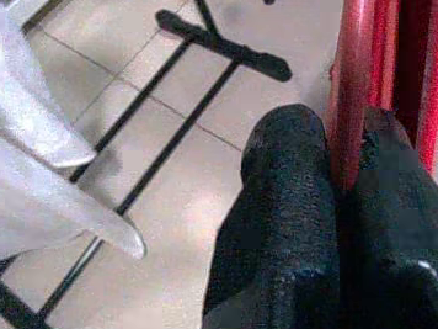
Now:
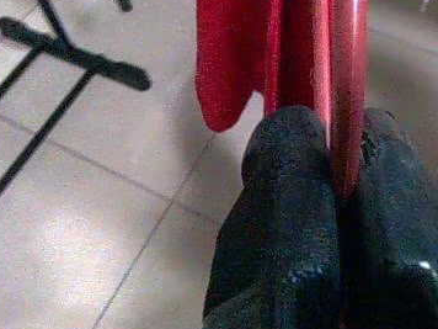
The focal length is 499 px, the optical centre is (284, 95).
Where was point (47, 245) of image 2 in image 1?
[196, 221]
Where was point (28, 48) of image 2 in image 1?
[182, 39]
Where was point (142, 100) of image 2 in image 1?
[281, 90]
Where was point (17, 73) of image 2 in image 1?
[172, 61]
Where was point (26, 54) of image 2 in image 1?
[180, 44]
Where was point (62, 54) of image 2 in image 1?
[211, 45]
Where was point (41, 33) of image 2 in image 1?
[193, 25]
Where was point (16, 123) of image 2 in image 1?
[171, 107]
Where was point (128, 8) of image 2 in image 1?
[271, 0]
